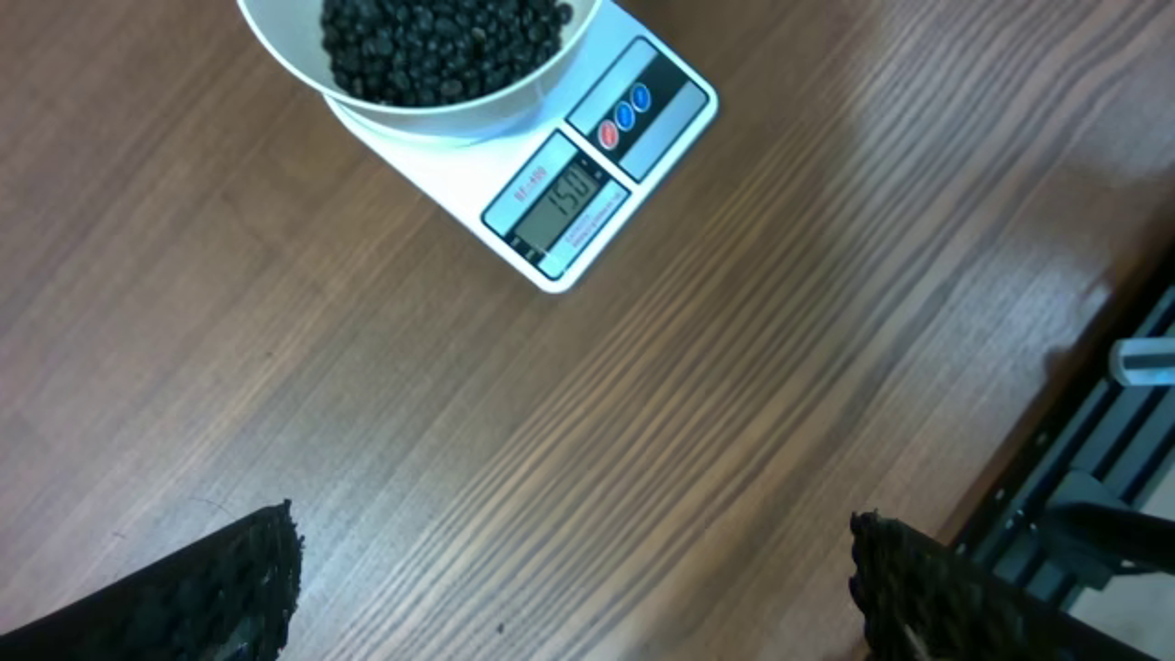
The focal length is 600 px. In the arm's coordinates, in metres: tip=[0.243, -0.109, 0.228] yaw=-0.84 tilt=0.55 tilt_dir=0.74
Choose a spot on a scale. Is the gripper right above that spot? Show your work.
Scale: pixel (544, 186)
Spot straight below the gripper: (590, 433)
Gap right in the image: about -0.026 m
Gap up in the image: about 0.135 m
Image right, in the arm's axes = (cos(yaw), sin(yaw)) = (cos(-0.84), sin(-0.84)) = (0.667, -0.745)
Image up, in the arm's axes = (-sin(yaw), cos(yaw)) = (0.745, 0.667)
Move = gap right * image right + gap up * image up = -0.026 * (0.667, -0.745) + 0.135 * (0.745, 0.667) = (0.083, 0.109) m
Target = tip + move = (0.243, -0.109) + (0.083, 0.109) = (0.326, 0.000) m
Distance to move = sqrt(0.083^2 + 0.109^2) = 0.137 m
Lined up (within 0.02 m)? 0.137 >= 0.02, so no
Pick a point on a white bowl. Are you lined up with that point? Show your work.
White bowl: pixel (480, 111)
Spot straight below the gripper: (590, 433)
Gap right in the image: about -0.047 m
Gap up in the image: about 0.143 m
Image right, in the arm's axes = (cos(yaw), sin(yaw)) = (cos(-0.84), sin(-0.84)) = (0.667, -0.745)
Image up, in the arm's axes = (-sin(yaw), cos(yaw)) = (0.745, 0.667)
Move = gap right * image right + gap up * image up = -0.047 * (0.667, -0.745) + 0.143 * (0.745, 0.667) = (0.075, 0.130) m
Target = tip + move = (0.243, -0.109) + (0.075, 0.130) = (0.318, 0.021) m
Distance to move = sqrt(0.075^2 + 0.130^2) = 0.150 m
Lined up (within 0.02 m)? 0.150 >= 0.02, so no
